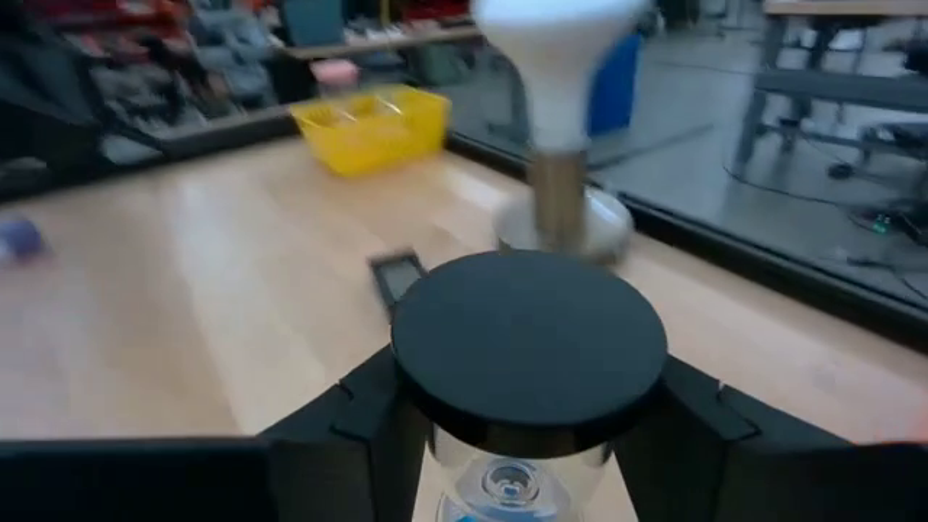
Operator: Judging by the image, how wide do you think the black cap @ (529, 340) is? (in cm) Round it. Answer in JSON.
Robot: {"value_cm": 4}
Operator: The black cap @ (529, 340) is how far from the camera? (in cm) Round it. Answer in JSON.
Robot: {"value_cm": 8}
